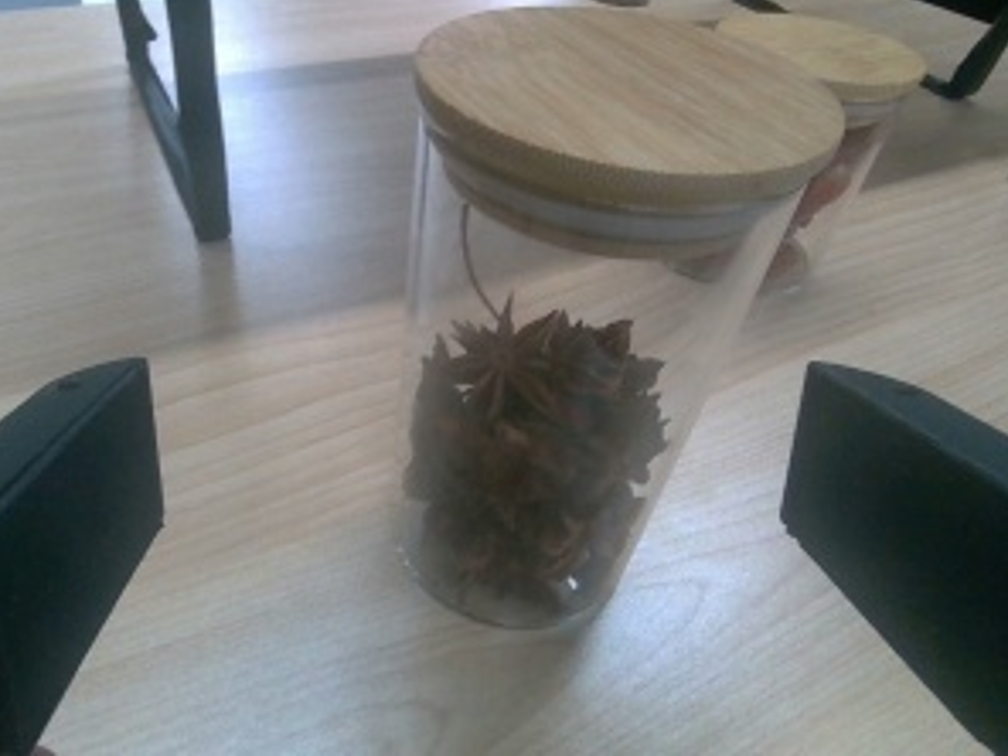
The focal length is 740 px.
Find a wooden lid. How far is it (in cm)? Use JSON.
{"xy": [863, 63], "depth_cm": 23.0}
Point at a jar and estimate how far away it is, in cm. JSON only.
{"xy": [628, 141], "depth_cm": 10.3}
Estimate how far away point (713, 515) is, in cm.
20.3
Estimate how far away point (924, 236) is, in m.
0.314
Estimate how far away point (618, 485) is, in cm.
14.1
